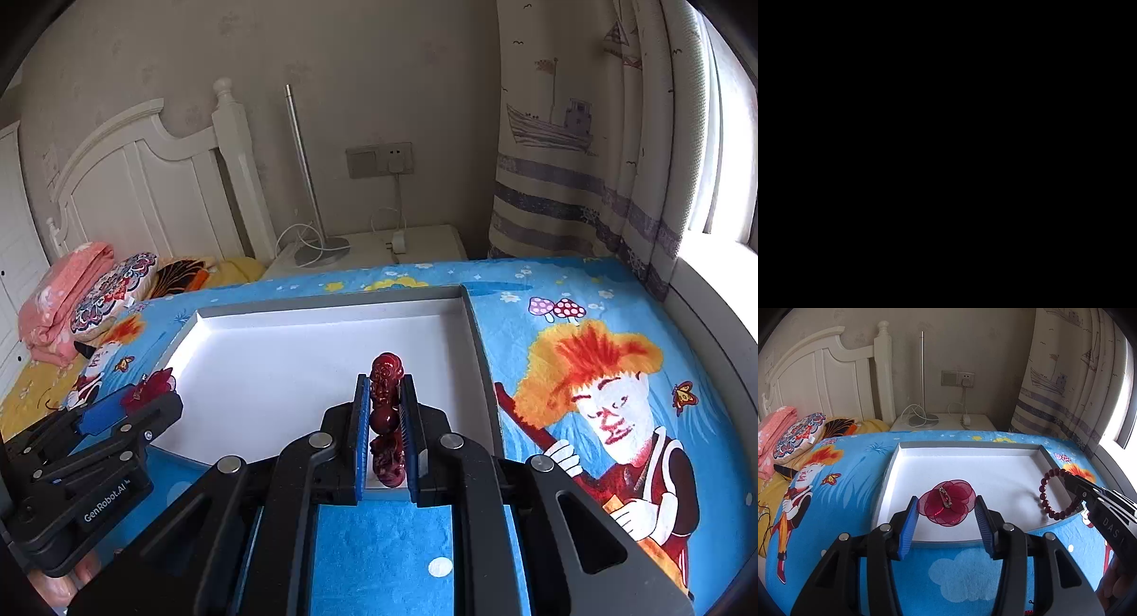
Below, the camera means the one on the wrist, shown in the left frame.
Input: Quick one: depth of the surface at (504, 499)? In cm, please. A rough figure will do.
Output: Maybe 6 centimetres.
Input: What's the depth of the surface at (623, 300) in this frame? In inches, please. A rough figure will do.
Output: It's roughly 10 inches from the lens.
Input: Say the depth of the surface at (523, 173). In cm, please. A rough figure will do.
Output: The depth is 43 centimetres.
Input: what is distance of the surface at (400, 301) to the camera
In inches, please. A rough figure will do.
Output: Depth: 10 inches.
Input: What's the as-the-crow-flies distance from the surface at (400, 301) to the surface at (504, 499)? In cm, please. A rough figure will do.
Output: Best guess: 21 centimetres.
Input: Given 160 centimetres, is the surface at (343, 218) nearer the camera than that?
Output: yes
